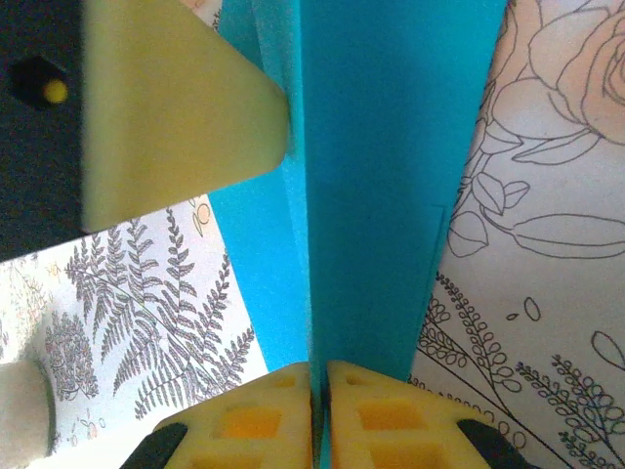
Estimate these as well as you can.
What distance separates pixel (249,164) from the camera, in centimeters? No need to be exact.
Around 7 cm.
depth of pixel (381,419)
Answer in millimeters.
Depth: 71 mm.
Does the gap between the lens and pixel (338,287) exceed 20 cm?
no
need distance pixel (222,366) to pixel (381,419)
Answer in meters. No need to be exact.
Straight line: 0.08 m.
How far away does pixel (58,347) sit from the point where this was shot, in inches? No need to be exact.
It's about 9 in away.
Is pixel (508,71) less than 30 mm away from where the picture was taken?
no
